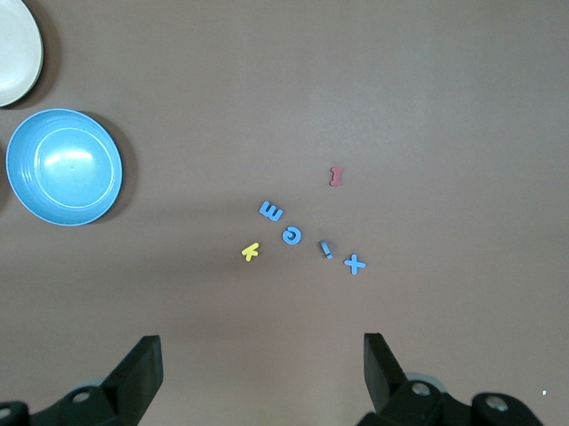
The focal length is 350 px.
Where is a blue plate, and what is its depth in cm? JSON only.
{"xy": [64, 168], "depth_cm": 60.0}
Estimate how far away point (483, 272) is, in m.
0.61
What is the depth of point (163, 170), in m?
0.60
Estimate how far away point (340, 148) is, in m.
0.59
